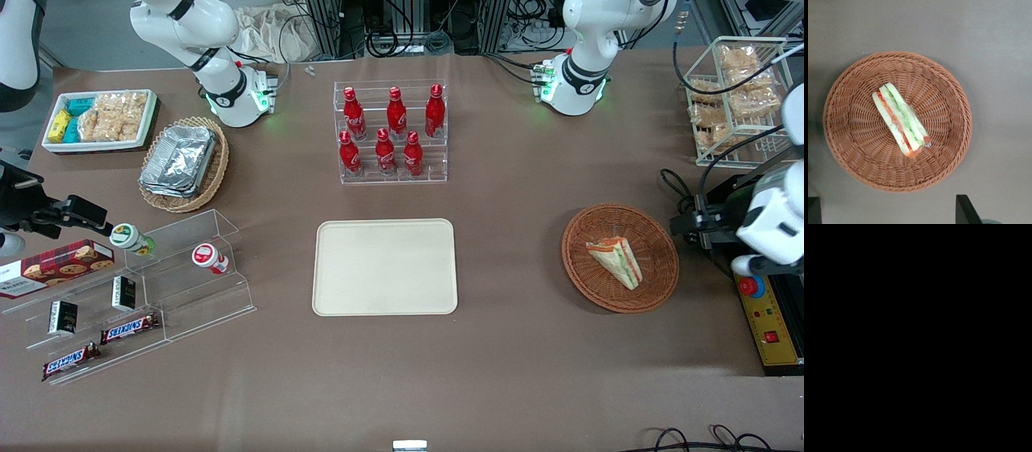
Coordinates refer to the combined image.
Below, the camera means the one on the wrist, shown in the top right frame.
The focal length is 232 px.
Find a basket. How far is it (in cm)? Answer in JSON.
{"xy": [848, 153], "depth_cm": 49.7}
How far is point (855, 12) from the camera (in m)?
0.445
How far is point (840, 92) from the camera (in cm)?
44.8
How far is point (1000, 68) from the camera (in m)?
0.475
